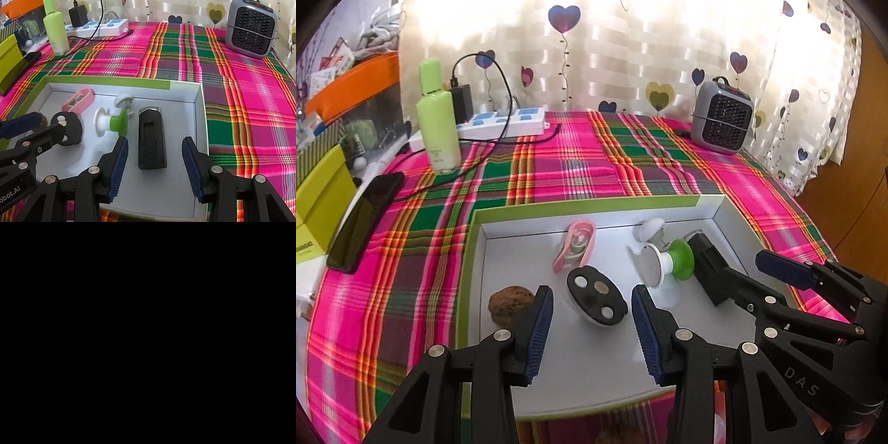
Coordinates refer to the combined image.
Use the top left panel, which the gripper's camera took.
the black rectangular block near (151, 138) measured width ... 2.5 cm
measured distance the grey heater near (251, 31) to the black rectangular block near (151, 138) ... 29.9 cm
